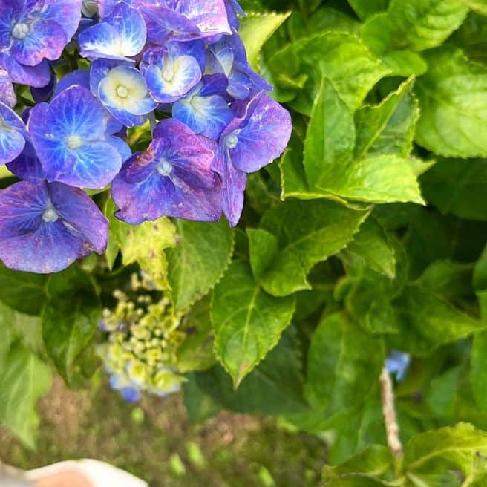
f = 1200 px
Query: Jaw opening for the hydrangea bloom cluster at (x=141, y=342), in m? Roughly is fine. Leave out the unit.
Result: 0.06
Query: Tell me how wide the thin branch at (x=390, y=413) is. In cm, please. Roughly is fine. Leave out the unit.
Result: 1
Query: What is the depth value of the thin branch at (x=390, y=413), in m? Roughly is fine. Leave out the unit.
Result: 0.81
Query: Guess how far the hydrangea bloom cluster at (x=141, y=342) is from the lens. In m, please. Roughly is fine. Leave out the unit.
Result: 0.80
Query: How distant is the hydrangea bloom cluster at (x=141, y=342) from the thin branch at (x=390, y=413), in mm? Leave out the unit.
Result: 175
